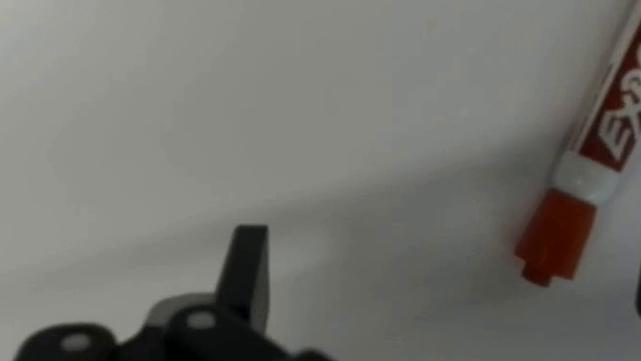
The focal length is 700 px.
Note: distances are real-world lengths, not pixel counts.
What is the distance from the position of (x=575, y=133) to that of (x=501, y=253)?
4.3 cm

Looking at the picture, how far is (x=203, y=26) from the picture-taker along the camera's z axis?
196 mm

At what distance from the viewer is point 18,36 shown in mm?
190

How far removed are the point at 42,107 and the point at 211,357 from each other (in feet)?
0.386

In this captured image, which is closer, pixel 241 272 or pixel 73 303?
pixel 241 272

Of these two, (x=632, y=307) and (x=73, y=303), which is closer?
(x=73, y=303)

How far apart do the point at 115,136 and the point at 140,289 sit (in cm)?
4.6

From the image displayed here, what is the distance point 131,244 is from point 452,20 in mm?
114

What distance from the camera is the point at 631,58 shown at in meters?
0.202

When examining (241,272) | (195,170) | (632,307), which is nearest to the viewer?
(241,272)

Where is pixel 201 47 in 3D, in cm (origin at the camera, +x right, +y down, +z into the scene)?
(-3.4, -3.8, 19.7)

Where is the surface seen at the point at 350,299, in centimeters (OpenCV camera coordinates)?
(0.9, 3.7, 21.5)

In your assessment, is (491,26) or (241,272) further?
(491,26)

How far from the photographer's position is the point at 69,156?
198 mm

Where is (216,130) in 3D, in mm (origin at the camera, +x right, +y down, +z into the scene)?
(-30, -14, 201)

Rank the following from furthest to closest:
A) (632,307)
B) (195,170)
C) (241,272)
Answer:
(632,307)
(195,170)
(241,272)

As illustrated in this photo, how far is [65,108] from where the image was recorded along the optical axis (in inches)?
7.68

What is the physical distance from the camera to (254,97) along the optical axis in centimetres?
20.1

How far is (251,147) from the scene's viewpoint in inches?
8.01

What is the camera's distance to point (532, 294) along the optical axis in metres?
0.222

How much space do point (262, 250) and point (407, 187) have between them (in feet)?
0.257

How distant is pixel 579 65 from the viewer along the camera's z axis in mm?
210
